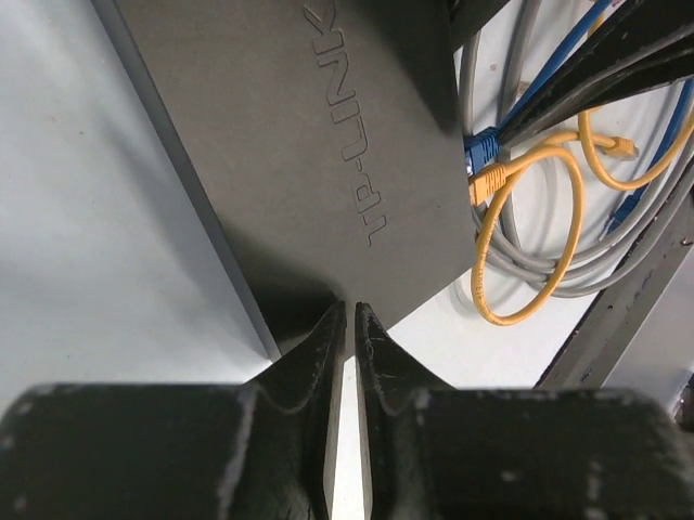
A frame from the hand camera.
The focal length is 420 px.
Along the camera's viewing axis, pixel (161,99) is 0.101 m out.
From where the picture was taken, the switch at pixel (326,142) is about 0.132 m away.
By my estimate, pixel (294,309) is 0.143 m from the camera.
The distance between the lens and pixel (74,321) is 0.125 m.
